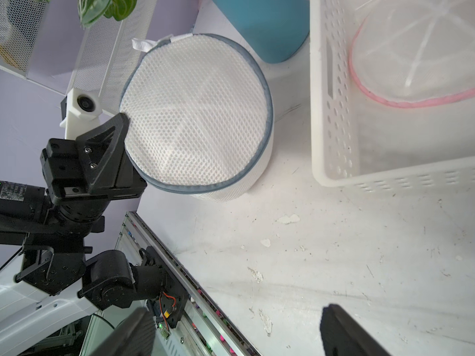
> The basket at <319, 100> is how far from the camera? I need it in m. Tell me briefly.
Approximately 0.214 meters.
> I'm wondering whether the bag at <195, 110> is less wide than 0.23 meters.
yes
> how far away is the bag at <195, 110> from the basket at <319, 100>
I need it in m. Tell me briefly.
Just about 0.121 meters.
